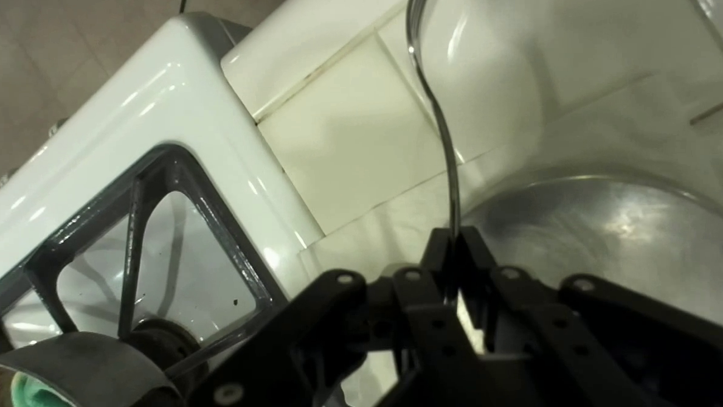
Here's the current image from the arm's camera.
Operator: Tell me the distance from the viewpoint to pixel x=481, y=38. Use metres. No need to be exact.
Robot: About 0.20 m
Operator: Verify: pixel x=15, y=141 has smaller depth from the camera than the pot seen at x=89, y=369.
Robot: Nope
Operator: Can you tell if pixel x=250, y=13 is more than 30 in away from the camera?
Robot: Yep
